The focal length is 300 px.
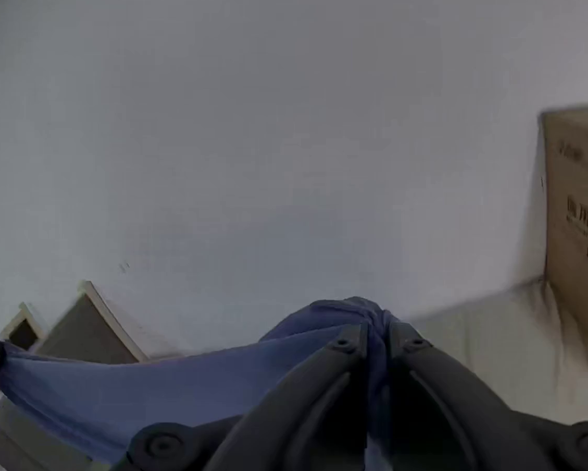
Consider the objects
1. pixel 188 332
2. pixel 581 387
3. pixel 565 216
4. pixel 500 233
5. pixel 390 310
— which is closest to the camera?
pixel 581 387

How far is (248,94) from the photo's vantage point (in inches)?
23.17

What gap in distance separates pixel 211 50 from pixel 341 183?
1.376ft

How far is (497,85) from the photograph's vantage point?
1.520 feet

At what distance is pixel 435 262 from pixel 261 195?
463 mm

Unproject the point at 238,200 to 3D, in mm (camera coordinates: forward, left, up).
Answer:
(709, 135, 82)

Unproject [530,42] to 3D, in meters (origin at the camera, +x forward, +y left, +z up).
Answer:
(0.392, -0.484, 0.419)

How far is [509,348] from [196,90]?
940 mm

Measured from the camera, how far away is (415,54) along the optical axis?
0.480 metres

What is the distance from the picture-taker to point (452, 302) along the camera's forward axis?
2.442 feet

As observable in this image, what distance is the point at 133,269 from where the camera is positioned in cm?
90.1

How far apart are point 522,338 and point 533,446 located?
0.728 metres

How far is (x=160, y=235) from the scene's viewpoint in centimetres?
81.0

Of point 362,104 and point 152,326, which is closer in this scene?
point 362,104

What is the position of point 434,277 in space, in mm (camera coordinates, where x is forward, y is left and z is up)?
(716, -365, -119)

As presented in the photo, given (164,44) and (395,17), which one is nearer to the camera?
(395,17)

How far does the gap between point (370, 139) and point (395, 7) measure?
0.287m

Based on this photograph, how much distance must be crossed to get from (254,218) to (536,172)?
2.317 feet

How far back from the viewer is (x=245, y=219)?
731 mm

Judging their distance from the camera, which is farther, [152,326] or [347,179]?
[152,326]

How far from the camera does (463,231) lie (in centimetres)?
64.0

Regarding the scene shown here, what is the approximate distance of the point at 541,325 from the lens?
52.9 cm

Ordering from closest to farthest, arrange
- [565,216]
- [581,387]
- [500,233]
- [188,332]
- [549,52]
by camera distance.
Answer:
[581,387] < [549,52] < [565,216] < [500,233] < [188,332]
